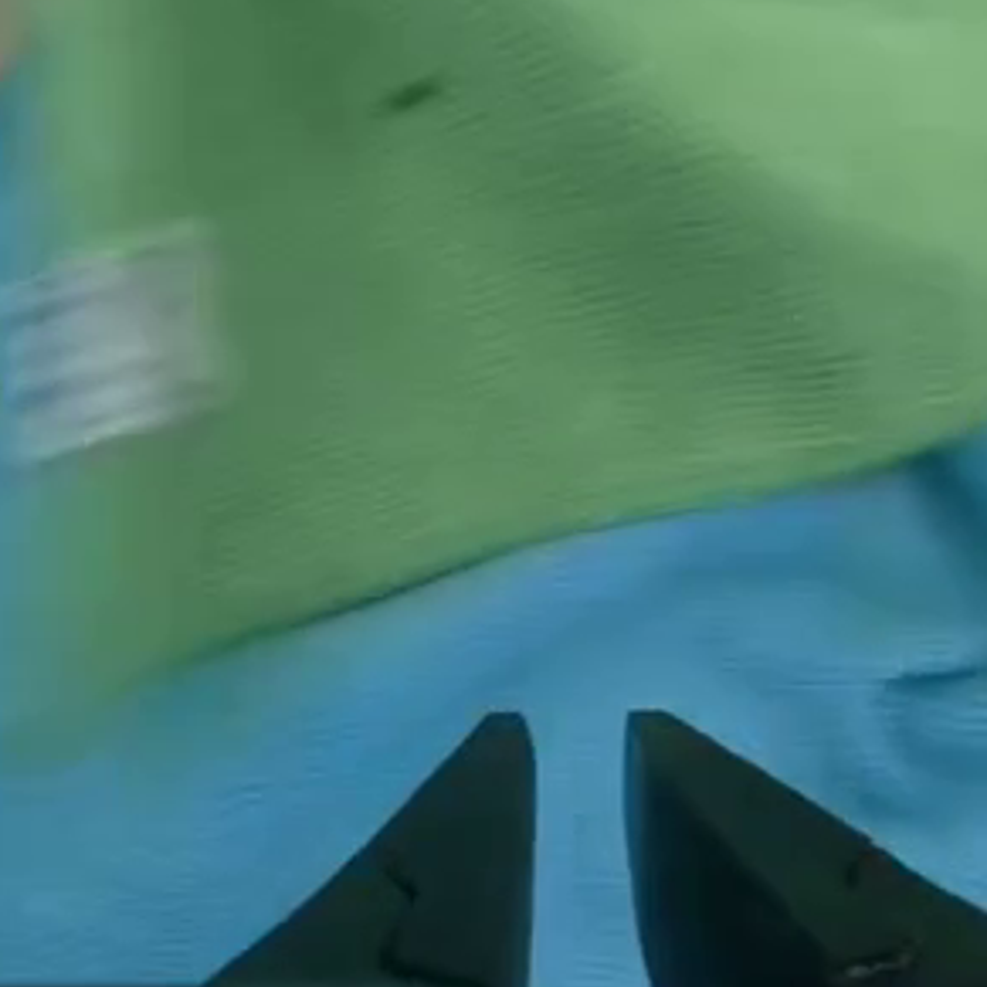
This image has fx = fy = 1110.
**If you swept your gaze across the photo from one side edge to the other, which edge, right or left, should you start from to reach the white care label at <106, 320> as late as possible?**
right

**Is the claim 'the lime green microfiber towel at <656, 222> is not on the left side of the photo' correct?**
yes

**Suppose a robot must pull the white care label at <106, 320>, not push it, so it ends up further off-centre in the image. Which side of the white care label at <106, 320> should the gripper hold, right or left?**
left

